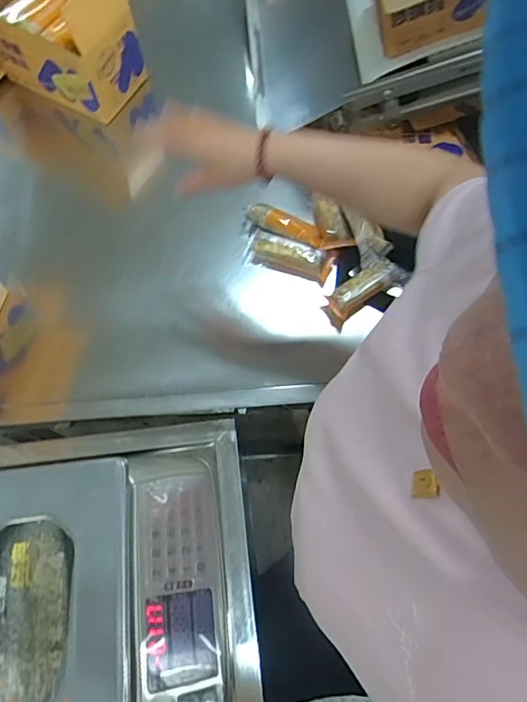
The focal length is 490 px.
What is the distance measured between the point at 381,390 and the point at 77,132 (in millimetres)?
872

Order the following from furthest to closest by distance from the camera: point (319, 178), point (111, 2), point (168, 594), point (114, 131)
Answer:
point (114, 131), point (111, 2), point (168, 594), point (319, 178)

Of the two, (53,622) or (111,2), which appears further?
(111,2)

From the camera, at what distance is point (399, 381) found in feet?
1.014

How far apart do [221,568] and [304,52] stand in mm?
797

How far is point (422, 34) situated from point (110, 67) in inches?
19.23

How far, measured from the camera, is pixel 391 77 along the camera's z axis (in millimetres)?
677

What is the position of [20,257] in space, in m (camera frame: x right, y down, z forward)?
(-0.474, -0.182, 0.961)

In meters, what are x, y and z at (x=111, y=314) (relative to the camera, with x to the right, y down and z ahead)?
(-0.275, -0.066, 0.890)

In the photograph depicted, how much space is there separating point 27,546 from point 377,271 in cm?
56.3

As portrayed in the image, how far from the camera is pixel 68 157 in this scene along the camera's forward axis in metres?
0.971

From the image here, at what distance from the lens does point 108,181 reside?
0.929 metres

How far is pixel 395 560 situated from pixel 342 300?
1.500 feet

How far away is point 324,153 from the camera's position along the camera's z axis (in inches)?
18.99

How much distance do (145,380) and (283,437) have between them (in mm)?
578

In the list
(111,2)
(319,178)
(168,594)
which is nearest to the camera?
(319,178)

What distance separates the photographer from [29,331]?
802 millimetres

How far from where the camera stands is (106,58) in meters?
0.786

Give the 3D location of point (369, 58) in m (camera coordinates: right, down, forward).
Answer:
(0.162, -0.445, 0.749)

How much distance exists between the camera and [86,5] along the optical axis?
71.9cm

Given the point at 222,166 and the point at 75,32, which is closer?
the point at 222,166

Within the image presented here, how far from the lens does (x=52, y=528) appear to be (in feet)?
1.906

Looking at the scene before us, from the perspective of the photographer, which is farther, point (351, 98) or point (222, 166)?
point (351, 98)
